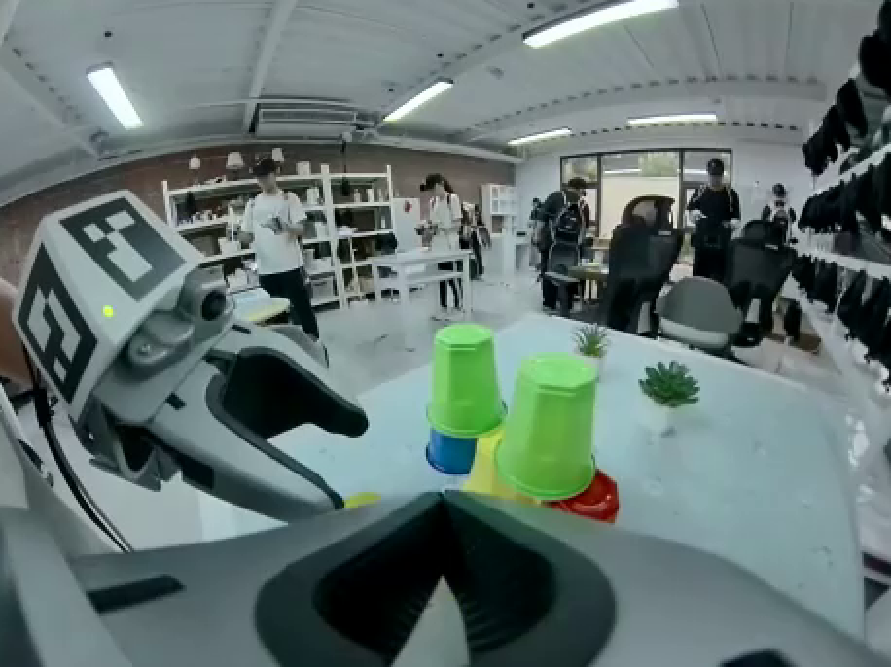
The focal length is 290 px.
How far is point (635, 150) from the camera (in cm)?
406.7
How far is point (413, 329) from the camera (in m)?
3.13
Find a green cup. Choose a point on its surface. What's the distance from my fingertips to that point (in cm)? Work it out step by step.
Where the fingertips would meet: pixel (424, 484), depth ≈ 10.7 cm
Green cup: pixel (467, 409), depth ≈ 23.4 cm
Ahead = object depth − fingertip depth = 23.4 − 10.7 = 12.7 cm
Right of the fingertips ≈ 2.7 cm
Down from the fingertips ≈ -0.2 cm
Straight-line distance = √(ahead² + right² + down²) = √(12.7² + 2.7² + (-0.2)²) = 13.0 cm
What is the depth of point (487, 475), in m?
0.22
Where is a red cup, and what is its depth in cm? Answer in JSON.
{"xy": [596, 502], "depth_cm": 16.2}
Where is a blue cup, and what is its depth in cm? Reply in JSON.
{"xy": [450, 454], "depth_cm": 28.4}
